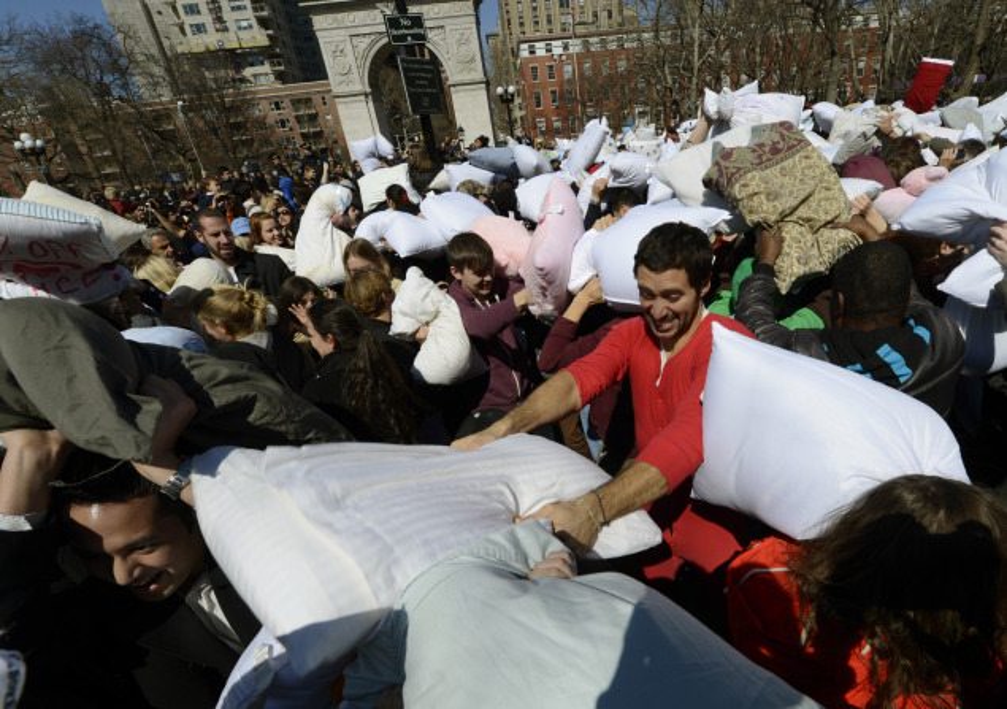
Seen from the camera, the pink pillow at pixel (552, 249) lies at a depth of 6.8 feet.
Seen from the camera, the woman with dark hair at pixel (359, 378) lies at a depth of 5.8 feet.
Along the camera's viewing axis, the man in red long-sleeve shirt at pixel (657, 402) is 5.1 feet out.
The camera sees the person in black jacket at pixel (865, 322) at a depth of 4.7 feet.
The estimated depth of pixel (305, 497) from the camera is 2.9 feet.
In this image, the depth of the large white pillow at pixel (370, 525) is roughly 2.9 feet.
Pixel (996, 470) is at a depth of 7.4 feet.
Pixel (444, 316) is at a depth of 6.7 feet.
